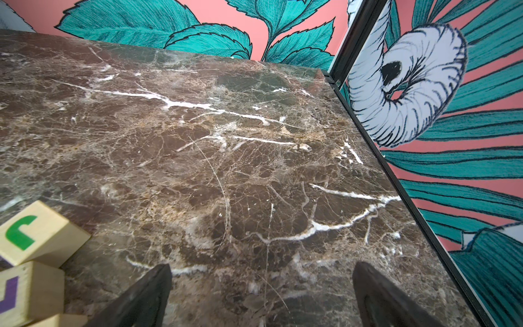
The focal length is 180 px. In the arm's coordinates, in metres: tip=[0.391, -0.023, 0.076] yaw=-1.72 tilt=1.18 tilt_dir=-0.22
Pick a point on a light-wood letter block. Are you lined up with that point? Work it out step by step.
Light-wood letter block: pixel (51, 236)
Spot straight below the gripper: (246, 294)
Offset right in the picture ≈ -0.127 m
Offset up in the picture ≈ 0.019 m
Picture right, in the arm's axes = (cos(yaw), sin(yaw)) = (cos(-1.72), sin(-1.72)) = (-0.149, -0.989)
Picture up, in the arm's axes = (-sin(yaw), cos(yaw)) = (0.989, -0.149)
Move = offset right × picture right + offset up × picture up = -0.127 × (-0.149, -0.989) + 0.019 × (0.989, -0.149) = (0.038, 0.123) m
New position = tip + move = (0.391, -0.023) + (0.038, 0.123) = (0.429, 0.100) m
Length of the move = √(0.038² + 0.123²) = 0.129 m
Lined up (within 0.02 m)? 0.129 ≥ 0.02, so no
